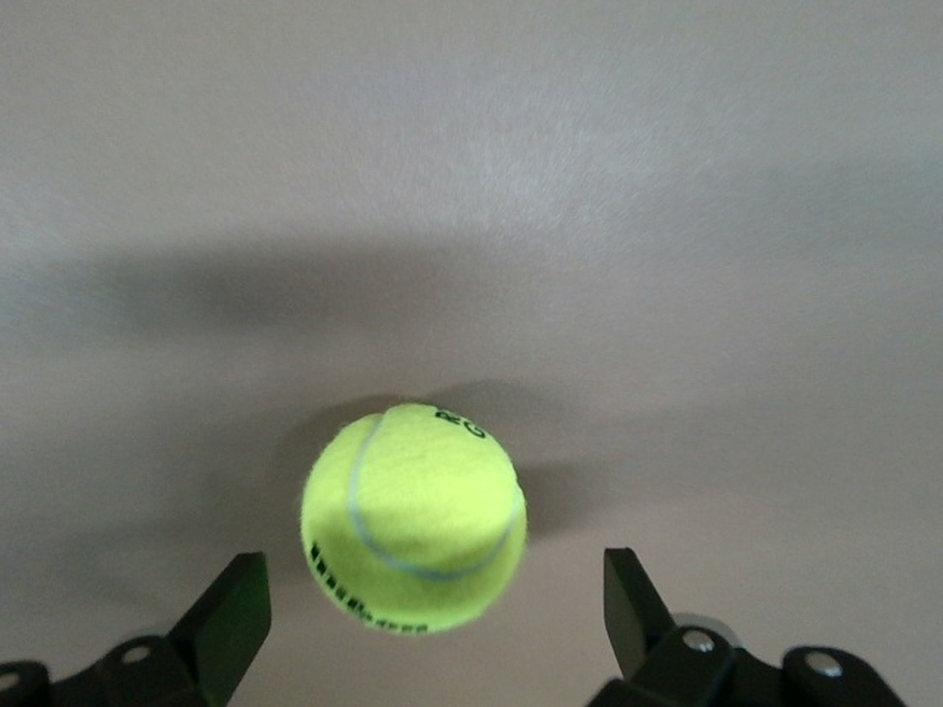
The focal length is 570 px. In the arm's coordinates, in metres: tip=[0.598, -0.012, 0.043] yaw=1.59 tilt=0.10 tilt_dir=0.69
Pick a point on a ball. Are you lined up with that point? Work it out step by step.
Ball: pixel (416, 519)
Spot straight below the gripper: (437, 563)
Error right in the picture ~ -0.006 m
Error up in the picture ~ 0.021 m
Picture right, in the arm's axes = (cos(yaw), sin(yaw)) = (cos(1.59), sin(1.59)) = (-0.019, 1.000)
Picture up, in the arm's axes = (-sin(yaw), cos(yaw)) = (-1.000, -0.019)
Move = error right * picture right + error up * picture up = -0.006 * (-0.019, 1.000) + 0.021 * (-1.000, -0.019) = (-0.021, -0.006) m
New position = tip + move = (0.598, -0.012) + (-0.021, -0.006) = (0.577, -0.018) m
Length of the move = sqrt((-0.021)**2 + (-0.006)**2) = 0.022 m
Lined up (within 0.02 m)? 0.022 >= 0.02, so no
